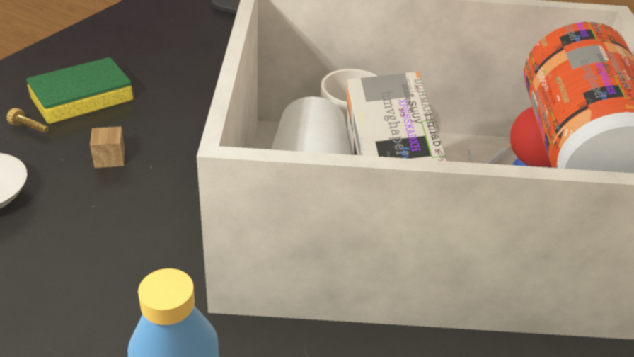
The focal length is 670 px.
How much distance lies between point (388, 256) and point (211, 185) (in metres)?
0.148

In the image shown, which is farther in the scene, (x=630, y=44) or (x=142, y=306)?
(x=630, y=44)

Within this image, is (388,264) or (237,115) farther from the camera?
(237,115)

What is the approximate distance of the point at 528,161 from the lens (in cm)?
63.5

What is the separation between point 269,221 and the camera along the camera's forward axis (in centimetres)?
50.8

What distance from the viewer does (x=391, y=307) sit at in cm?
56.7

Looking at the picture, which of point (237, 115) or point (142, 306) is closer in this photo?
point (142, 306)

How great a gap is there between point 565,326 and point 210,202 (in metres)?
0.319

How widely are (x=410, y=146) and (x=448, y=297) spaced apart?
0.424 feet

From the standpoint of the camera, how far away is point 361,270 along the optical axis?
0.539 m

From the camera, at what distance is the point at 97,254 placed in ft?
2.048

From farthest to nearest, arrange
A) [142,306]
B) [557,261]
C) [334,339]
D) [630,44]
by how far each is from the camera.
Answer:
1. [630,44]
2. [334,339]
3. [557,261]
4. [142,306]

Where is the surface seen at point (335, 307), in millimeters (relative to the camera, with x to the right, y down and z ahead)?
(16, 108, 569)

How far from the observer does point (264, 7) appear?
0.707 m

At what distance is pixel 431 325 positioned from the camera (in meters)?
0.580

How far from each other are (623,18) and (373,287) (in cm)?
38.9

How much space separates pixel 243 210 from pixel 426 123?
171 millimetres

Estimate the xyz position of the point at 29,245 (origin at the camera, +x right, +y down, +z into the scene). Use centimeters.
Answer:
(-26.8, 6.2, 62.8)

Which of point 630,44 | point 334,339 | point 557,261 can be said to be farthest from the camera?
point 630,44

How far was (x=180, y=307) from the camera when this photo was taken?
0.370m

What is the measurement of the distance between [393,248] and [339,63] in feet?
0.952

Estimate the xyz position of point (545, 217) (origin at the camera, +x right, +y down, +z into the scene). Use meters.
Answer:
(0.169, 0.028, 0.496)

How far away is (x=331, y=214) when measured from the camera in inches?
19.77
